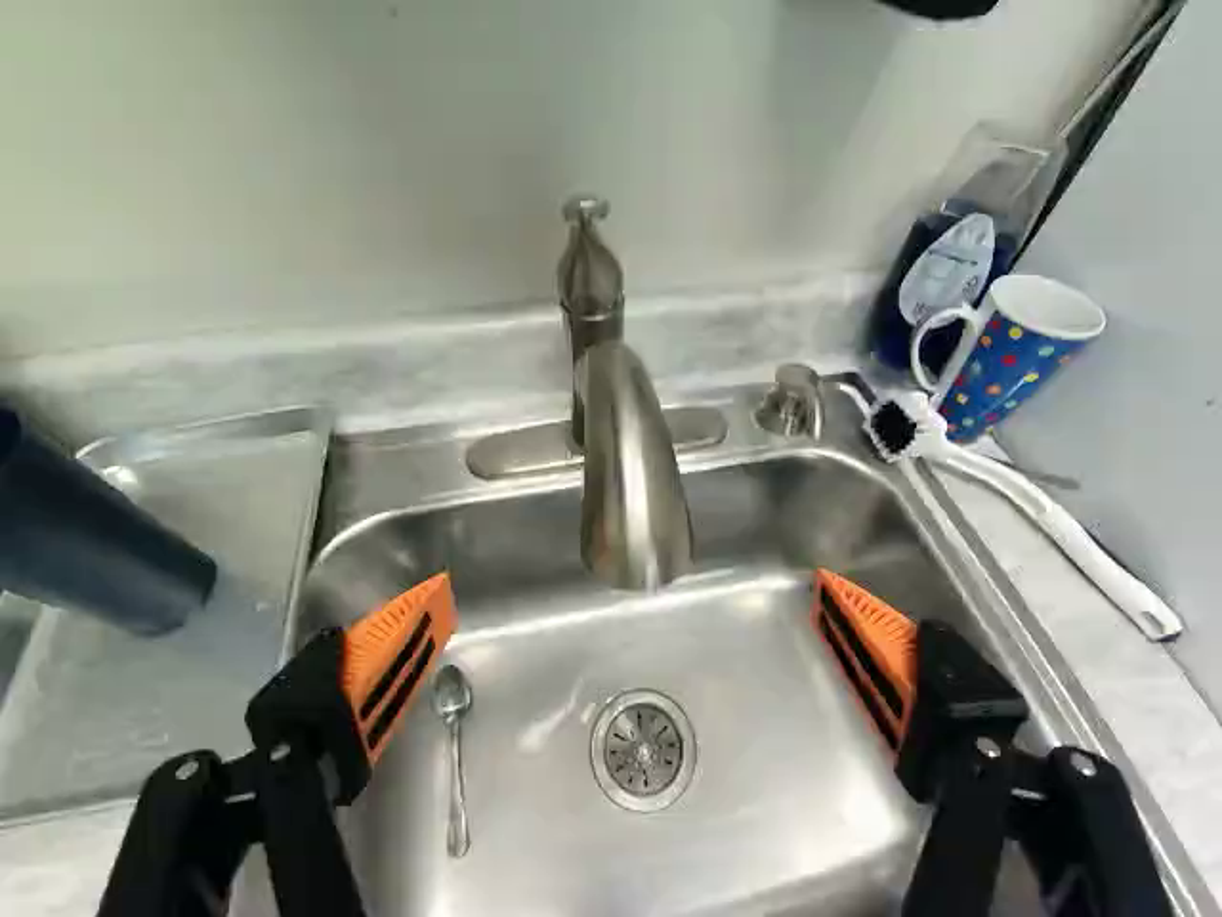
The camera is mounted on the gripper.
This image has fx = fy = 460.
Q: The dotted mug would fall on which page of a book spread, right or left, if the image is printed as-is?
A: right
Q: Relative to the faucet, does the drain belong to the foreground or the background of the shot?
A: the background
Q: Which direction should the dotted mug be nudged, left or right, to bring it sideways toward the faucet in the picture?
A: left
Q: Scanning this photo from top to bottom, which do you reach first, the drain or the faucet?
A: the faucet
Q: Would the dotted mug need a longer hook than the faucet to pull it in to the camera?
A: yes
